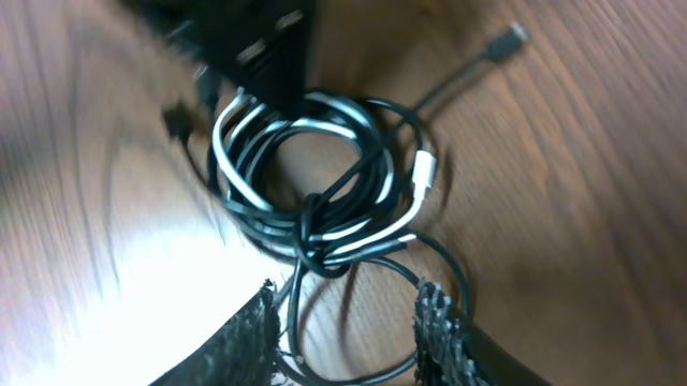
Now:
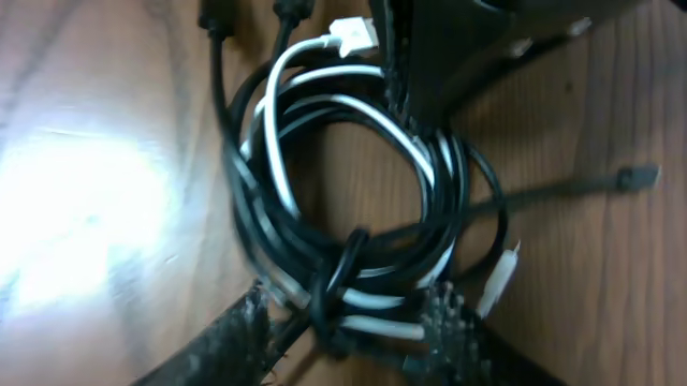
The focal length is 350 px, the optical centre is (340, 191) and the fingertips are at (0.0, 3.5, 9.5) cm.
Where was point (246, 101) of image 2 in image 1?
[214, 166]
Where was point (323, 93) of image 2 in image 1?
[259, 132]
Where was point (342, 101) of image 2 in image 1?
[272, 129]
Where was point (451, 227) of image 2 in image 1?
[375, 158]
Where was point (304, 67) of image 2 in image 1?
[234, 125]
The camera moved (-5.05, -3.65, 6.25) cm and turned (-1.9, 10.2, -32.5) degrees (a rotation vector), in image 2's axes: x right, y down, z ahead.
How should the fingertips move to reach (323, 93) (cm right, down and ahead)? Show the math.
Match in image 1: (259, 132)
Lens distortion: small
Without the rotation = (259, 132) rotated by (1.9, -10.2, 32.5) degrees = (244, 63)
Parallax in x = 244 − 323 = -79 px
Pixels from centre = 244 − 340 = -96 px
Depth = (focal length × move right − pixels from centre × move ahead) / parallax = (350 × (-5.05) − (-96) × 6.25) / (-79) = (-1767.5 − (-600)) / (-79) = -1167.5 / (-79) = 14.8 cm
Right of the camera = (x − centre x) × depth / focal length = (323 − 340) × 14.8 / 350 = -0.7 cm
Down from the camera = (y − centre y) × depth / focal length = (93 − 191) × 14.8 / 350 = -4.1 cm
From the fingertips = (right, down, depth) − fingertips = (-0.7, -4.1, 14.8) − (0.0, 3.5, 9.5) = (-0.7, -7.6, 5.3) cm
Would closing now pinch that exact spot? no
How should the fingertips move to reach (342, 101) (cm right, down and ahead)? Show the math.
Match in image 1: (272, 129)
Lens distortion: small
Without the rotation = (272, 129) rotated by (1.9, -10.2, 32.5) degrees = (258, 69)
Parallax in x = 258 − 342 = -84 px
Pixels from centre = 258 − 340 = -82 px
Depth = (focal length × move right − pixels from centre × move ahead) / parallax = (350 × (-5.05) − (-82) × 6.25) / (-84) = (-1767.5 − (-512.5)) / (-84) = -1255 / (-84) = 14.9 cm
Right of the camera = (x − centre x) × depth / focal length = (342 − 340) × 14.9 / 350 = 0.1 cm
Down from the camera = (y − centre y) × depth / focal length = (101 − 191) × 14.9 / 350 = -3.8 cm
From the fingertips = (right, down, depth) − fingertips = (0.1, -3.8, 14.9) − (0.0, 3.5, 9.5) = (0.1, -7.3, 5.4) cm
Would closing now pinch that exact spot? no
